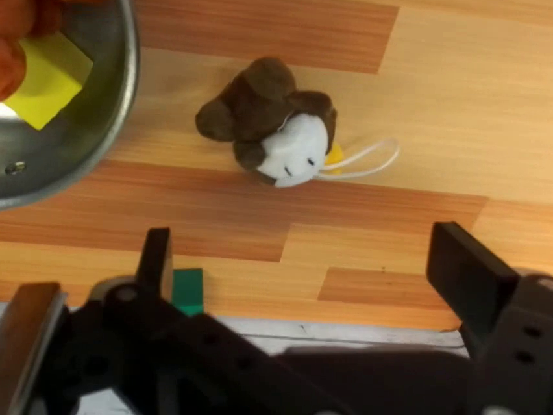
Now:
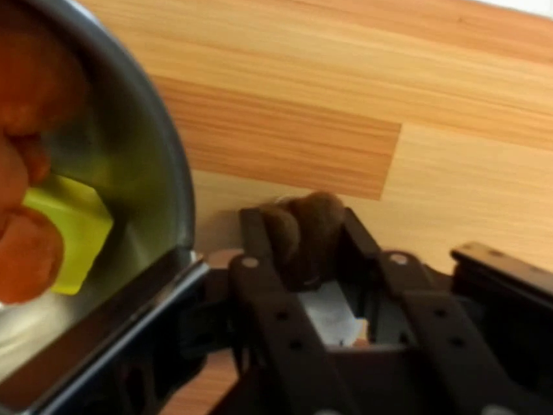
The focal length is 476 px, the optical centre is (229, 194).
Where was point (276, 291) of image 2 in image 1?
on the gripper
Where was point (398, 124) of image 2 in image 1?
[395, 7]
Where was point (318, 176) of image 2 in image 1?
[323, 57]
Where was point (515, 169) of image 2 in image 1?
[500, 42]
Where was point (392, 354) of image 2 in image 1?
on the gripper
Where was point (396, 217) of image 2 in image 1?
[390, 88]
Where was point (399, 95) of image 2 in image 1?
out of view
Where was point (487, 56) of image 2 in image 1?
out of view
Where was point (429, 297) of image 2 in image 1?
on the gripper
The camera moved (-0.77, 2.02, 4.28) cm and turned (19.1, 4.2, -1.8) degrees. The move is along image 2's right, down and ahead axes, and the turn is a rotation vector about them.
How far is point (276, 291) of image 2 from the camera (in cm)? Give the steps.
In image 1: it moves with the camera, so can't triangulate
Depth by eye ≈ 11.3 cm
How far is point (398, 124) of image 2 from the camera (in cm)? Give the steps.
In image 1: (395, 7)
Lens distortion: small
Without the rotation = (395, 7) rotated by (-19.1, -4.2, 1.8) degrees = (350, 181)
Shift in y = 181 − 124 = 57 px
Pixels from centre = 181 − 194 = -13 px
Depth = (focal length × move down − pixels from centre × move ahead) ÷ shift = (476 × 2.02 − (-13) × 4.28) ÷ 57 = (961.52 − (-55.64)) ÷ 57 = 1017.16 ÷ 57 = 17.8 cm
